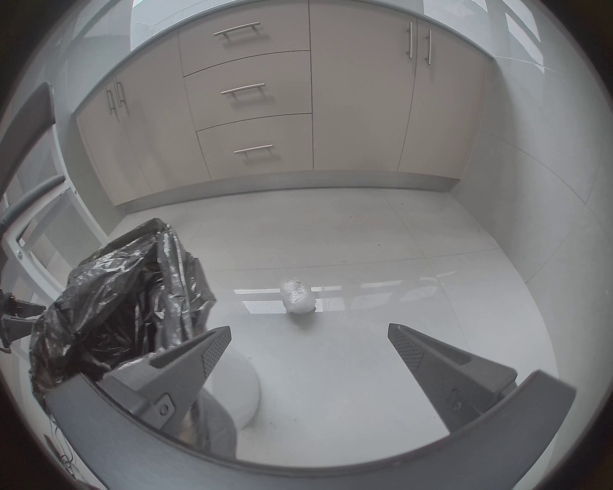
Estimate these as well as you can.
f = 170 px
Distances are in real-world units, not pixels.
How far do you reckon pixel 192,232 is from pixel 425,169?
42.0 inches
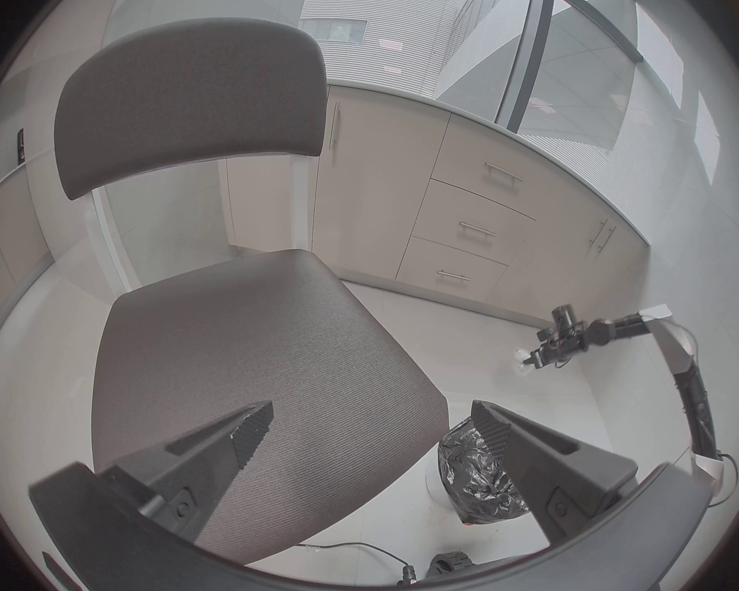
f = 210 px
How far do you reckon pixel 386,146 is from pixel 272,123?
18.8 inches
